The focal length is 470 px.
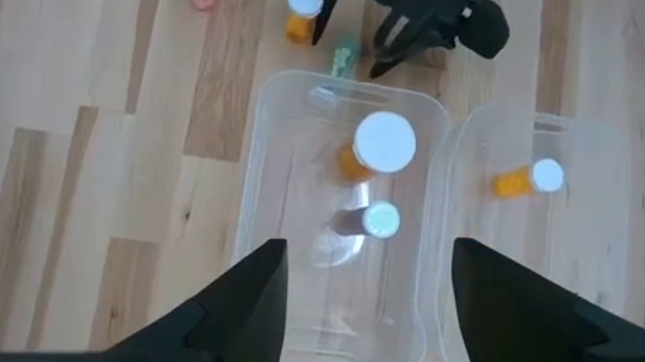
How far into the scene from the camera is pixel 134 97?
37.9 cm

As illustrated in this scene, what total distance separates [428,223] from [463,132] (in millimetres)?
90

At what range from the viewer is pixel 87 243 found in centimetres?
36.2

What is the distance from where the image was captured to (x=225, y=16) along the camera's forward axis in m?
0.400

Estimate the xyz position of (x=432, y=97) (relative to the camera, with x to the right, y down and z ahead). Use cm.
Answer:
(9.9, -7.6, 42.6)

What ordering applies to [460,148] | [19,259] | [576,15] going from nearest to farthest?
[19,259]
[460,148]
[576,15]

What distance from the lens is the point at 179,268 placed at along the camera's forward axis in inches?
14.63

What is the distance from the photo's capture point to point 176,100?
0.385 m

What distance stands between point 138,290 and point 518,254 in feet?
1.066

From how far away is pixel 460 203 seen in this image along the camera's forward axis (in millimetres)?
419

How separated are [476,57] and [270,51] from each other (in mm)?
191

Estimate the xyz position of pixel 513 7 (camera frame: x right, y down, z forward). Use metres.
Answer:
(0.184, -0.167, 0.450)

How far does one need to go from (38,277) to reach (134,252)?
7.2 centimetres

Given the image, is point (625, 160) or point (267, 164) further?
point (625, 160)

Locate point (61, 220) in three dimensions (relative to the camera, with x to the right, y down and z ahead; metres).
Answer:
(-0.204, 0.031, 0.360)

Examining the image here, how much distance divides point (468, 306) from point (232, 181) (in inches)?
12.38

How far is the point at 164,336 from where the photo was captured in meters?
0.063

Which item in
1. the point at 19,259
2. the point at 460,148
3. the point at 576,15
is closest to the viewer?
the point at 19,259

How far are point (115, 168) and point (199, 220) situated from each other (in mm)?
79

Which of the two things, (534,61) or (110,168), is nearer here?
(110,168)

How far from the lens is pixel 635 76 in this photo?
0.465 m

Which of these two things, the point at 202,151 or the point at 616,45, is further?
the point at 616,45

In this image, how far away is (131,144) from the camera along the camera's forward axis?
0.375m
